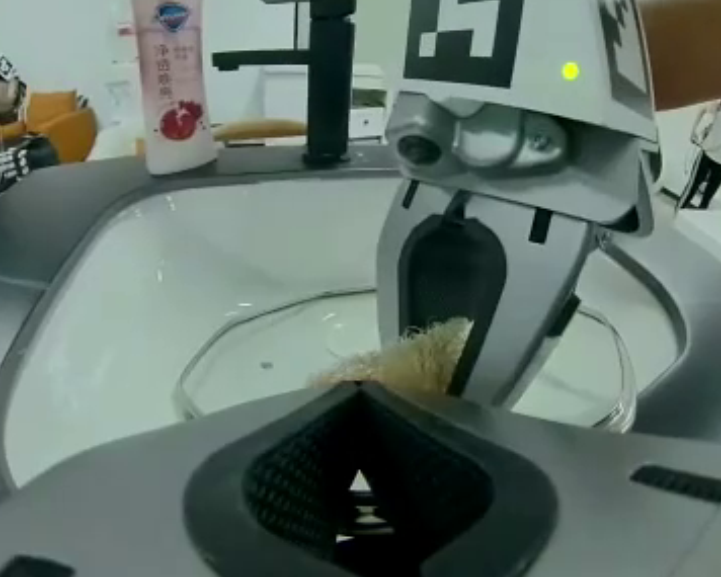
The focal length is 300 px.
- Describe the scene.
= A gray robotic gripper with black-and-white markers reaches over a white sink, with a rough tan object at its fingers. A clear glass-like rim is visible in the basin. Behind it are a black faucet and a pink and white bottle on the dark counter, with orange furniture in the background.
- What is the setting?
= At a white sink basin indoors
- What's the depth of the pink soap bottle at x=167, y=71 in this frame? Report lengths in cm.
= 21.1
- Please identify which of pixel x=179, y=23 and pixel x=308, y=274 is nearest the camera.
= pixel x=179, y=23
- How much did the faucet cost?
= Can't tell from the photo
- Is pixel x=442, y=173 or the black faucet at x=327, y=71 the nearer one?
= pixel x=442, y=173
